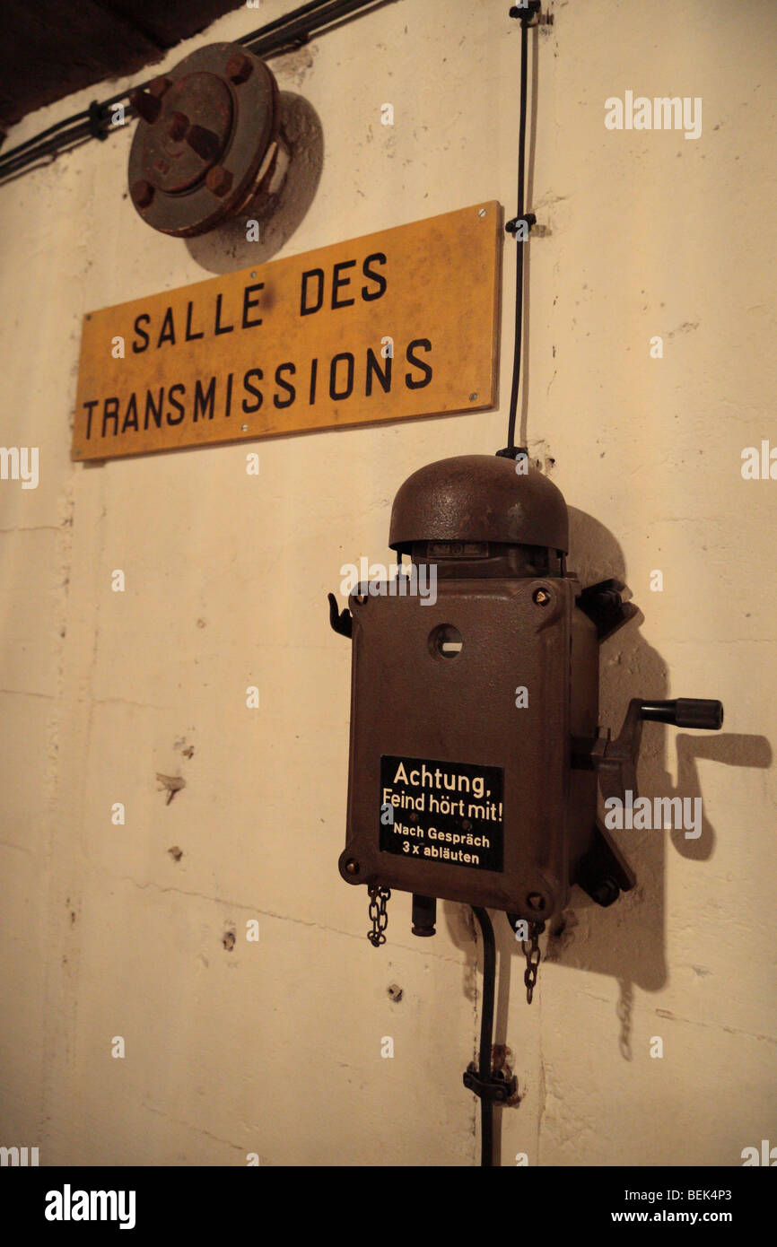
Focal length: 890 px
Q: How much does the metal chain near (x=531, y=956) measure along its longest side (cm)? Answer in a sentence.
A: In real life, the metal chain near (x=531, y=956) is about 6.7 cm long.
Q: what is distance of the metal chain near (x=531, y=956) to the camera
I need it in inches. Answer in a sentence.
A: Relative to the camera, the metal chain near (x=531, y=956) sits at a depth of 31.5 in.
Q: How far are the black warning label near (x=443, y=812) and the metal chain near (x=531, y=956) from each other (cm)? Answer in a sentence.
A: Taking depth into account, the black warning label near (x=443, y=812) and the metal chain near (x=531, y=956) are 20.4 cm apart.
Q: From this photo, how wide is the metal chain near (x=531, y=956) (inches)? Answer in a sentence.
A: A gripper closing on the metal chain near (x=531, y=956) needs an opening of about 0.5 in.
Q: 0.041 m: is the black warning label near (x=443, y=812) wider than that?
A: Yes.
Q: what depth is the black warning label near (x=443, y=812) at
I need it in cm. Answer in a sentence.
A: From where the picture was taken, the black warning label near (x=443, y=812) is about 69.3 cm away.
